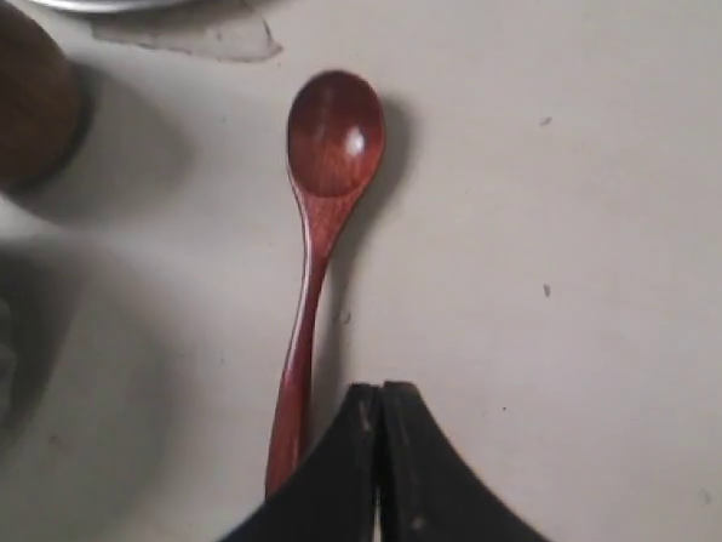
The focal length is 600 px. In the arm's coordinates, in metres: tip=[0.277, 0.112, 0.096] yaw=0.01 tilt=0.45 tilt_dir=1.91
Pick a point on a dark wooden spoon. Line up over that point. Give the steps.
Dark wooden spoon: pixel (334, 120)
Where the gripper would land: (420, 370)
Error right in the picture ≈ -0.034 m
Error up in the picture ≈ 0.092 m
Picture right, in the arm's axes = (cos(yaw), sin(yaw)) = (cos(0.01), sin(0.01)) = (1.000, 0.010)
Picture up, in the arm's axes = (-sin(yaw), cos(yaw)) = (-0.010, 1.000)
Move = error right × picture right + error up × picture up = -0.034 × (1.000, 0.010) + 0.092 × (-0.010, 1.000) = (-0.035, 0.092) m
Goal = tip + move = (0.277, 0.112) + (-0.035, 0.092) = (0.242, 0.204) m
Distance to move = √((-0.035)² + 0.092²) = 0.098 m
Lined up already (within 0.02 m)? 0.098 ≥ 0.02, so no
